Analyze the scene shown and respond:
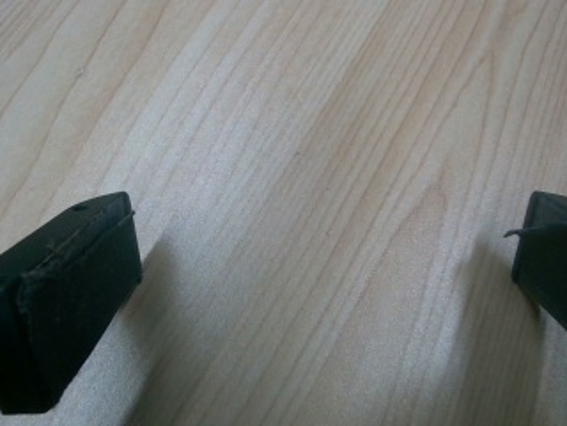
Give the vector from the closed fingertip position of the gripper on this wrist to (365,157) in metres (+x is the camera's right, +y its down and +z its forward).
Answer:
(0.009, -0.018, -0.002)

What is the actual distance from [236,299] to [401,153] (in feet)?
0.199

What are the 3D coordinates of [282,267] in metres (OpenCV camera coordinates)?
(0.000, 0.014, 0.098)

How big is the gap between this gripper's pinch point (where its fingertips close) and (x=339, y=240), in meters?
0.012

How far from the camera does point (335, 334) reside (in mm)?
91

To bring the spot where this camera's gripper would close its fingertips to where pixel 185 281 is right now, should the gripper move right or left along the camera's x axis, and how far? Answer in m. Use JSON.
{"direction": "left", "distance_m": 0.039}

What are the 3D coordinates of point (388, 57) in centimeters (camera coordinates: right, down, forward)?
(3.4, -5.0, 12.2)

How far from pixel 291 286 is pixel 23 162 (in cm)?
8.4

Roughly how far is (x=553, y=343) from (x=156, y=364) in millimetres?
94

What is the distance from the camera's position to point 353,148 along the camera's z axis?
11.0cm

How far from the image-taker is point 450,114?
4.46 inches

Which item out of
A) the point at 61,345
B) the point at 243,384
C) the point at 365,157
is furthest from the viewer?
the point at 365,157

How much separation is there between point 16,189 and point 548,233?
0.130 m

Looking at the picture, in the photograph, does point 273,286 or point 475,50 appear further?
point 475,50

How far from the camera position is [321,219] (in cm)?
10.2

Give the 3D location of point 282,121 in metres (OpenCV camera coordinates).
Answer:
(0.000, -0.027, 0.114)

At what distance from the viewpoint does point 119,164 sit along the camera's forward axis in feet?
0.363

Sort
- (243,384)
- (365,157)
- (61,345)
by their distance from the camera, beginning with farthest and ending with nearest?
(365,157) > (243,384) > (61,345)

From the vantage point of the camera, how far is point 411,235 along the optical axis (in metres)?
0.100

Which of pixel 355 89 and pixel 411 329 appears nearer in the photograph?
pixel 411 329

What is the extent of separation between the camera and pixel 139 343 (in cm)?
9.2

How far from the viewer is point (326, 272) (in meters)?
0.097

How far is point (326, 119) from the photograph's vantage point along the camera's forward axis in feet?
0.374

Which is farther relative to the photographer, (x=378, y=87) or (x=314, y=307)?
(x=378, y=87)

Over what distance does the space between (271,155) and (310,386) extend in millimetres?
61

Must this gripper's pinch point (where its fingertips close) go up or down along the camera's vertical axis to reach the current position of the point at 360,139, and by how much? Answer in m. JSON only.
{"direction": "up", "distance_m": 0.023}

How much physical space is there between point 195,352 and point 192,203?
0.038 meters
